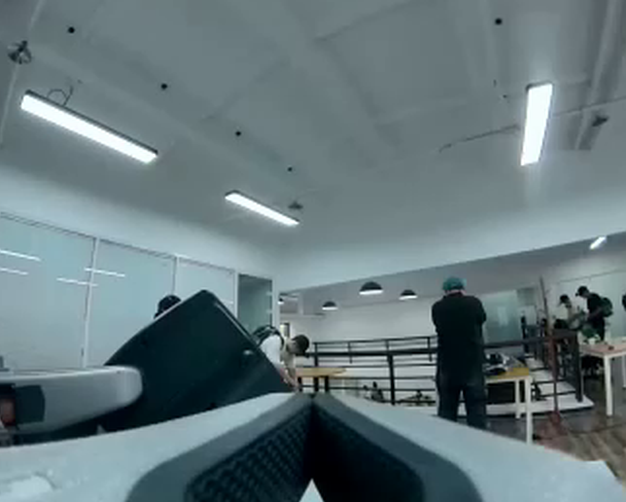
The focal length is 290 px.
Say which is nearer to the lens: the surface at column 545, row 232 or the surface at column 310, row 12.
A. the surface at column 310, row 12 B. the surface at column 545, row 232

A

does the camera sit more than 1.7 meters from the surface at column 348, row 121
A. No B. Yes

B

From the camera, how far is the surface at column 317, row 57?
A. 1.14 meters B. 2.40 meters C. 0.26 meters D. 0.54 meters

B

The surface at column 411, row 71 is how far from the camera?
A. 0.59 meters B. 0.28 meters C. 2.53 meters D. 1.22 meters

C

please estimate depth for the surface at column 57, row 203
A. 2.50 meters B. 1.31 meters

A

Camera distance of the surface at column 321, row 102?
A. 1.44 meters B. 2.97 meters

B

